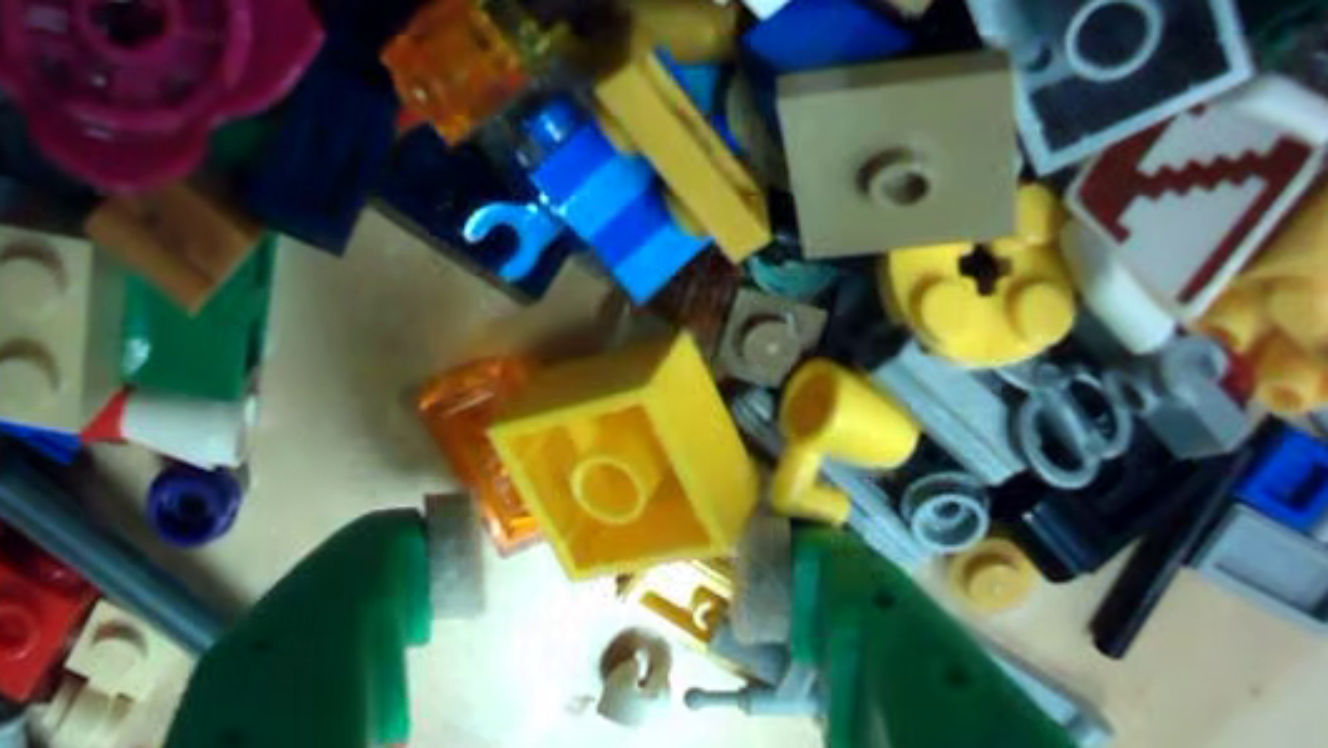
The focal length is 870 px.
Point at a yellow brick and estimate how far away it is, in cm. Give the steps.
Location: (616, 458)
Endpoints: (530, 511), (730, 416)
Apparent size = sqrt((730 - 530)^2 + (511 - 416)^2) = 221 px
Actual size ≈ 2.1 cm
Depth = focal length * actual size / apparent size = 870 * 2.1 / 221 = 8.3 cm
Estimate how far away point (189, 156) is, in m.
0.067
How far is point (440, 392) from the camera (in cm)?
8.9
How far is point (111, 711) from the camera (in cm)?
9.3
